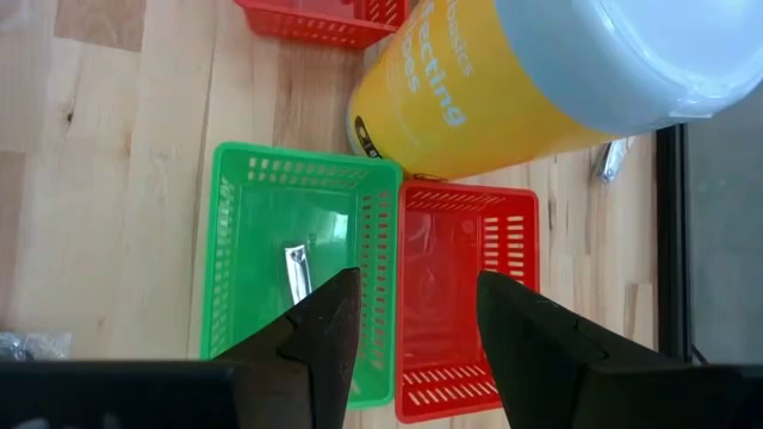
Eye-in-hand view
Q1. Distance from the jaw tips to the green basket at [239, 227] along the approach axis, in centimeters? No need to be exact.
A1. 15 centimeters

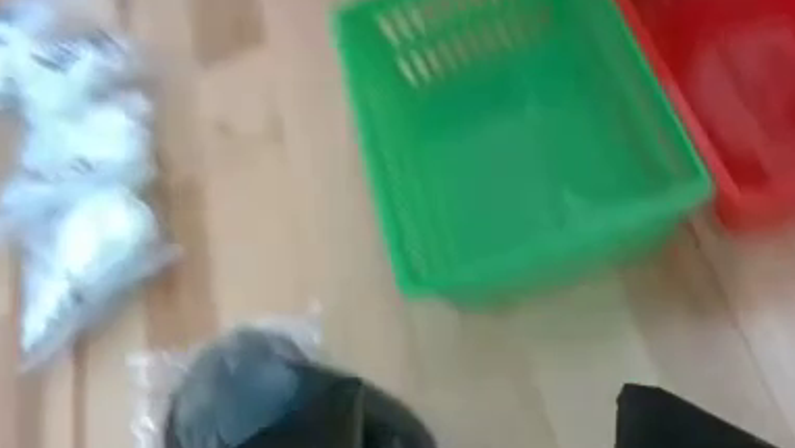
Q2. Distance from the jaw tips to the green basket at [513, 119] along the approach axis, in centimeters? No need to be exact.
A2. 23 centimeters

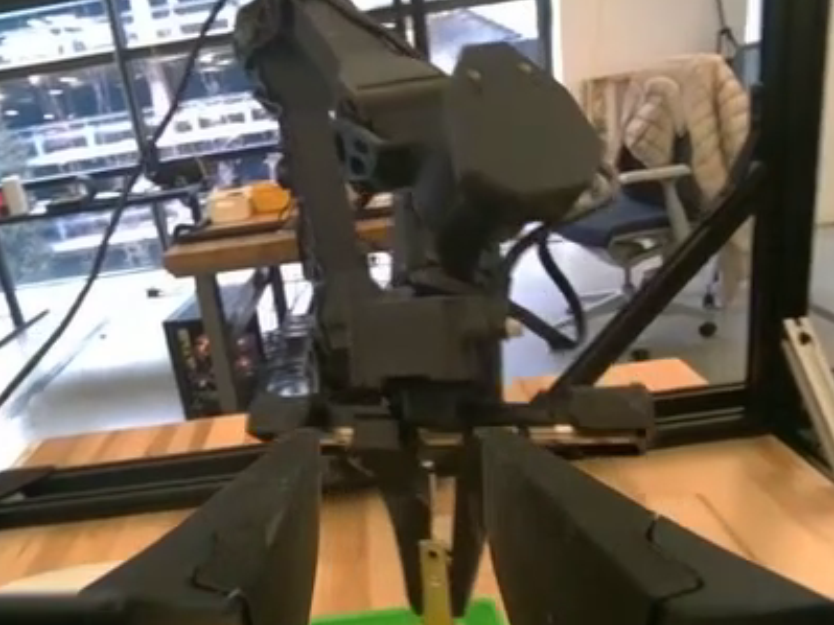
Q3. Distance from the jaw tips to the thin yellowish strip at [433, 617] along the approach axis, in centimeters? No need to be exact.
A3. 13 centimeters

